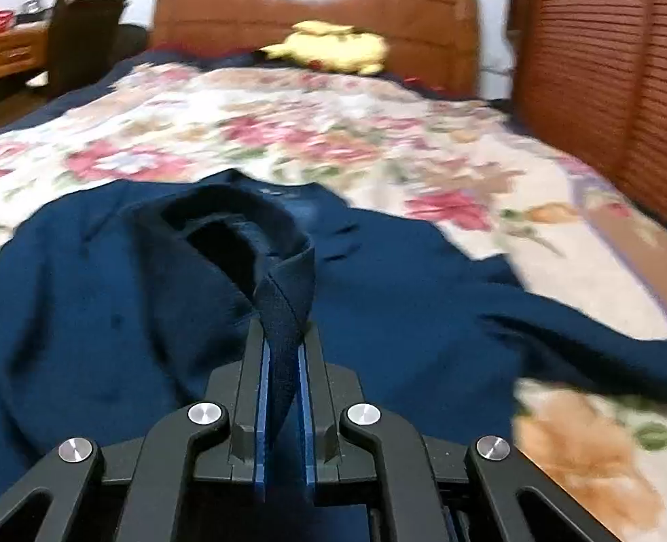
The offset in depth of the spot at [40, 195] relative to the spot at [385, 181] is -131 mm.
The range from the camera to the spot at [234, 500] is 68 mm.
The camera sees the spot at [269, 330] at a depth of 106 mm.
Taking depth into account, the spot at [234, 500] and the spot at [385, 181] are 473 mm apart.
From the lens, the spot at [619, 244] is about 399 mm away.
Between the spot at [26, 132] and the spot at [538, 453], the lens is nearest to the spot at [538, 453].
